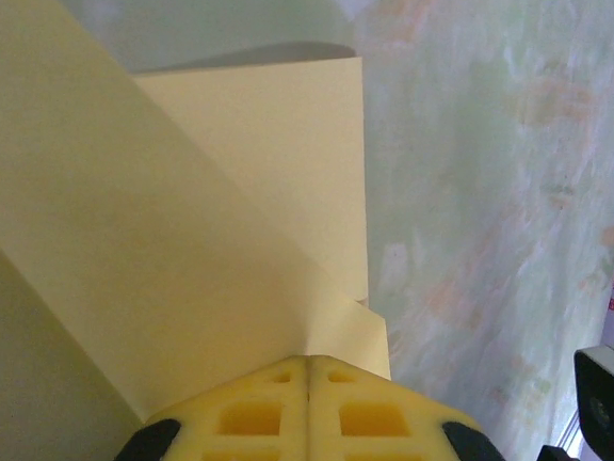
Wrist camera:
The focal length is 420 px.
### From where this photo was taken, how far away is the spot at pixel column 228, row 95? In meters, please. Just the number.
0.067

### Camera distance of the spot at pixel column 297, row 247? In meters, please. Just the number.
0.085

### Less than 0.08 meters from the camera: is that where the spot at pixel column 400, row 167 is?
no

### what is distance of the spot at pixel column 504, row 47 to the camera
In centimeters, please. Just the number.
14.0

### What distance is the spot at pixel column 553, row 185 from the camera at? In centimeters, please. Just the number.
22.0

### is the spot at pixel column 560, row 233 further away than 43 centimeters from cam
no

